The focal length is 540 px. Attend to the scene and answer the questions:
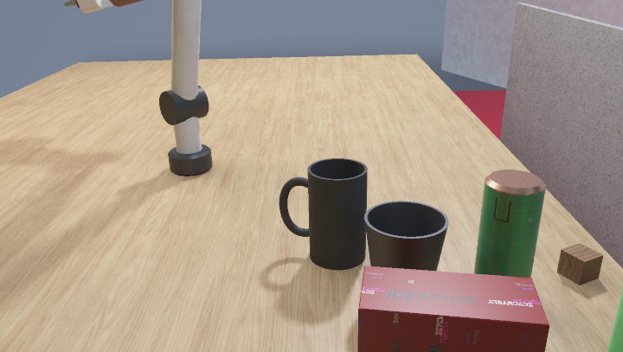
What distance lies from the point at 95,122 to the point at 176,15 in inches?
20.18

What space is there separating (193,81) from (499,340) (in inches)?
23.57

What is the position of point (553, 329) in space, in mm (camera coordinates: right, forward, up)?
(227, 509, -144)

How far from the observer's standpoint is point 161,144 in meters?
1.032

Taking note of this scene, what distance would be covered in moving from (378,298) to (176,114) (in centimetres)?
52.0

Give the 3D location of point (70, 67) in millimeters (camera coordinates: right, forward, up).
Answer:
(-807, 1795, 362)

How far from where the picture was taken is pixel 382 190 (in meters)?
0.812

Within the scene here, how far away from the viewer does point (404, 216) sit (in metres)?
0.571

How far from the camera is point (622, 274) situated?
1.943 feet

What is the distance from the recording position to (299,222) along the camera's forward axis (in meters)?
0.720

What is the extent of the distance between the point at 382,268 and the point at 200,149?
50.2cm

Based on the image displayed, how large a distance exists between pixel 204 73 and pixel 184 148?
83.9 cm

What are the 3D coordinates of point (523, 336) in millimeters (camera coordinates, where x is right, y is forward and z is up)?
(158, 403, -120)

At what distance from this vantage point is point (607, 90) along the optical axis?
1246mm

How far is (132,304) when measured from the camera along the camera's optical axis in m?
0.555

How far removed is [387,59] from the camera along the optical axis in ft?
5.884

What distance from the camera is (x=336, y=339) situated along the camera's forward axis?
50.0 cm
